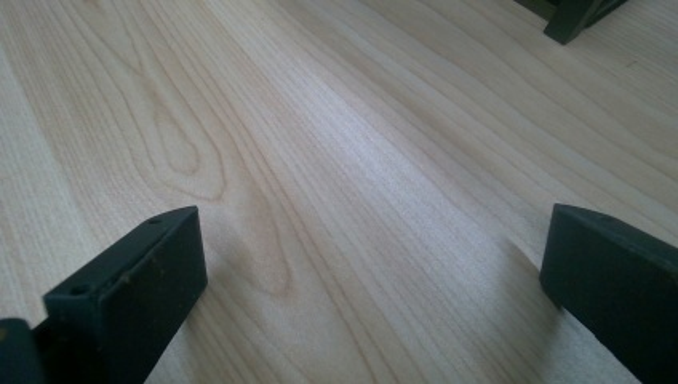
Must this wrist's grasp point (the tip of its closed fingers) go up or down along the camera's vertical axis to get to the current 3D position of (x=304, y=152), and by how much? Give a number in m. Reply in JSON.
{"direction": "up", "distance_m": 0.022}

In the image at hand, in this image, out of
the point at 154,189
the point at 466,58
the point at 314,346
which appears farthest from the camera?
the point at 466,58

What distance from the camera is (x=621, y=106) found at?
12.3 cm

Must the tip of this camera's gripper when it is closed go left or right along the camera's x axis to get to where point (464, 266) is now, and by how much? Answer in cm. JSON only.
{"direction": "right", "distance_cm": 2.6}

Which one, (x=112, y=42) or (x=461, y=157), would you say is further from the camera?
(x=112, y=42)

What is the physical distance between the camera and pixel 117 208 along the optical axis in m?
0.105

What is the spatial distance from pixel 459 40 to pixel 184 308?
136mm

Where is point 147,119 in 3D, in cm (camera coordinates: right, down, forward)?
(-6.6, -2.6, 12.1)

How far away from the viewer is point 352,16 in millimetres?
146

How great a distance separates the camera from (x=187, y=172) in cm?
11.1

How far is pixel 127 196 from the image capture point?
0.351 feet

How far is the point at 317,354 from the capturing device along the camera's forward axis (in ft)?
0.283

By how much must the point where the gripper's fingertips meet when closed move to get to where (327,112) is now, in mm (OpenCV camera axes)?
(-13, -37, 10)

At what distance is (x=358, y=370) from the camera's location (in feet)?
0.278

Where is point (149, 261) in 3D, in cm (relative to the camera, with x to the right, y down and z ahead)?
(-3.4, 1.2, 6.2)

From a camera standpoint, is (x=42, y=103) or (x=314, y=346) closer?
(x=314, y=346)

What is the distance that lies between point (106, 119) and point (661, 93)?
0.199m

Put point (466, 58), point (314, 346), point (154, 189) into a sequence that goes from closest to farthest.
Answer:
1. point (314, 346)
2. point (154, 189)
3. point (466, 58)

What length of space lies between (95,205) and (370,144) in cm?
8.8

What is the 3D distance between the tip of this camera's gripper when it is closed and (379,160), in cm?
2.0

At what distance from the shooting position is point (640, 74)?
130mm

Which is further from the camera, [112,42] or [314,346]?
[112,42]

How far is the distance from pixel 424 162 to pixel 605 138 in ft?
0.208

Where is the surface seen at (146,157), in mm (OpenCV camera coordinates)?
(-63, -12, 113)

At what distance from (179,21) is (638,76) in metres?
0.183

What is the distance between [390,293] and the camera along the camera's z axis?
0.306 feet

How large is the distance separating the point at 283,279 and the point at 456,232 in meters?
0.051
